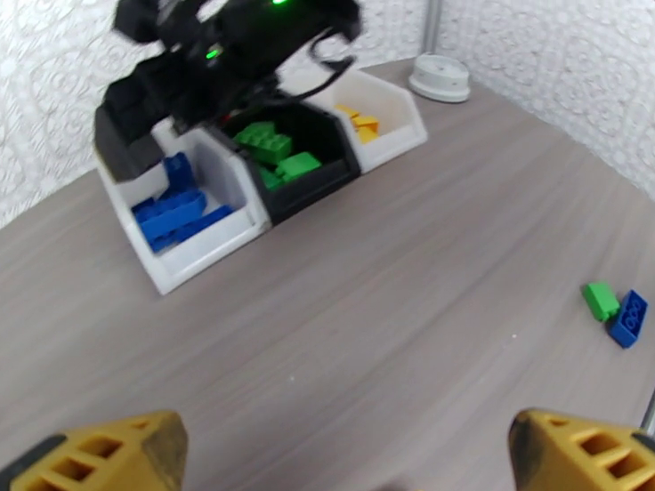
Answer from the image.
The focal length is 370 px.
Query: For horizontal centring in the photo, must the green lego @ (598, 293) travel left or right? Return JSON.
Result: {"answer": "left"}
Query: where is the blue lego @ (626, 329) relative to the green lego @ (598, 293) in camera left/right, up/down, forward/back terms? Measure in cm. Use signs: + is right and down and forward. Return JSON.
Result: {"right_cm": 1.5, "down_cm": 3.4, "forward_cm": -3.7}
